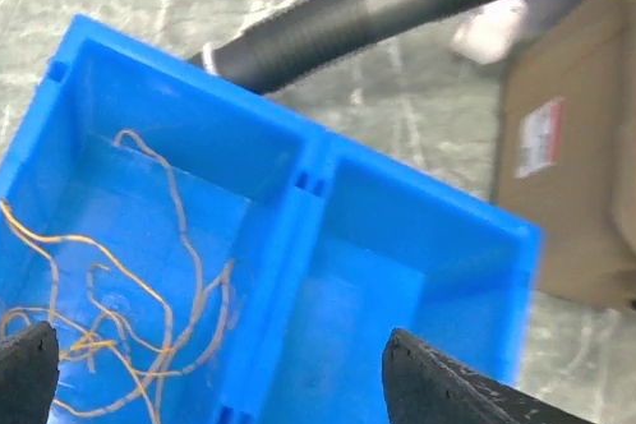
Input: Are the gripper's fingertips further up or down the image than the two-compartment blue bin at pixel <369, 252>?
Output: In the image, the gripper's fingertips appear further down.
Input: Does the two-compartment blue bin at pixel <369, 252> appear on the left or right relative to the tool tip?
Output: My answer: right.
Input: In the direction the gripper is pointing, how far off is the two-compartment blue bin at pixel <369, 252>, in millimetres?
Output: Approx. 204 millimetres.
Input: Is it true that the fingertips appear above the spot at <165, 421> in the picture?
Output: Yes.
